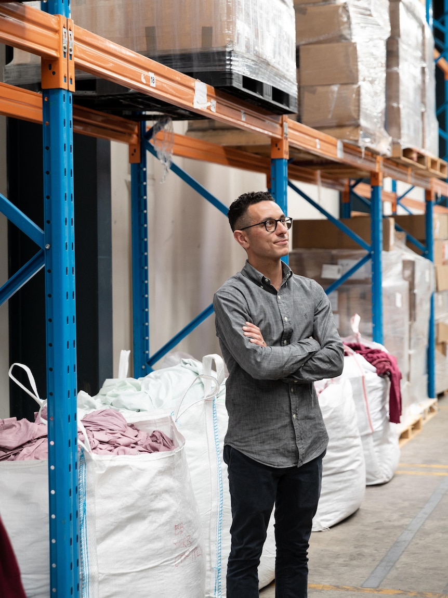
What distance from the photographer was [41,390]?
203 inches

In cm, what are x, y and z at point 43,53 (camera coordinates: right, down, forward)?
(-61, -82, 252)

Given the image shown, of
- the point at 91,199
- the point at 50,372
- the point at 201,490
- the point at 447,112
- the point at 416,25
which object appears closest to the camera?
the point at 50,372

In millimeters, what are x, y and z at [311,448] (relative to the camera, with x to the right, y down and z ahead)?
(331, 566, 2842)

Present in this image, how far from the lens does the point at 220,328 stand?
2.86 meters

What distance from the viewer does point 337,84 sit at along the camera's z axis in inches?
217

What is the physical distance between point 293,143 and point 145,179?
1.01 meters

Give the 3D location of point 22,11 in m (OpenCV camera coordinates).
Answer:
(-0.64, -0.91, 2.37)

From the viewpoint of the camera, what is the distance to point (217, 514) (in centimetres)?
347

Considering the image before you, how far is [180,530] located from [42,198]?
2730 millimetres

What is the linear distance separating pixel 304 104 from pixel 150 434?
3.30 m

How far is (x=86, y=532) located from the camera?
281 cm

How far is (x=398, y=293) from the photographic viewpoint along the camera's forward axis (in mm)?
7152

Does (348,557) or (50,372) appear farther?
(348,557)

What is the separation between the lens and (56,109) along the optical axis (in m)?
2.62

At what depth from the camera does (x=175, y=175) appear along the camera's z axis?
632 centimetres

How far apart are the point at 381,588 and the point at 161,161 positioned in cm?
269

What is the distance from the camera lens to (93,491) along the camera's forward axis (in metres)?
2.83

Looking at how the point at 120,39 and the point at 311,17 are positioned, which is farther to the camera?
the point at 311,17

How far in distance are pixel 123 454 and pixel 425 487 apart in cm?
343

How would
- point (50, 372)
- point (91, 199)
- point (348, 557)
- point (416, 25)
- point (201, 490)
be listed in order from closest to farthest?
point (50, 372), point (201, 490), point (348, 557), point (91, 199), point (416, 25)

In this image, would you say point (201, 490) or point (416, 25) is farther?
point (416, 25)

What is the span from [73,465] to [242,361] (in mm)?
714
